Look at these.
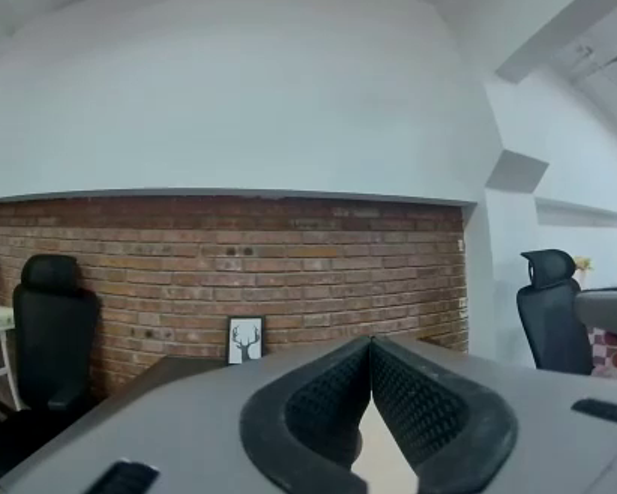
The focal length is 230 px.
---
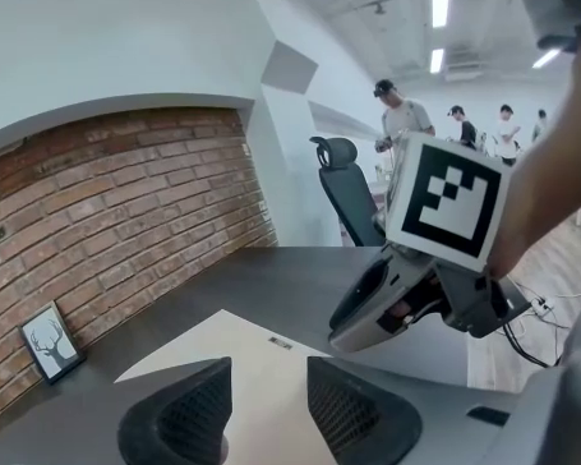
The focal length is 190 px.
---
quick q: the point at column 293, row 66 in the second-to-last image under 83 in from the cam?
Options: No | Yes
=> Yes
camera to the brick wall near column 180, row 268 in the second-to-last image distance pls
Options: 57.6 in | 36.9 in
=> 36.9 in
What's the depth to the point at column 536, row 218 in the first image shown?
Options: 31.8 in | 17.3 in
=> 31.8 in
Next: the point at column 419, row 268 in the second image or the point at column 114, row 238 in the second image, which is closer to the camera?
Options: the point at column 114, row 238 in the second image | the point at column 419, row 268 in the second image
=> the point at column 419, row 268 in the second image
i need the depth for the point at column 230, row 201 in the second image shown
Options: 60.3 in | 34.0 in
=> 34.0 in
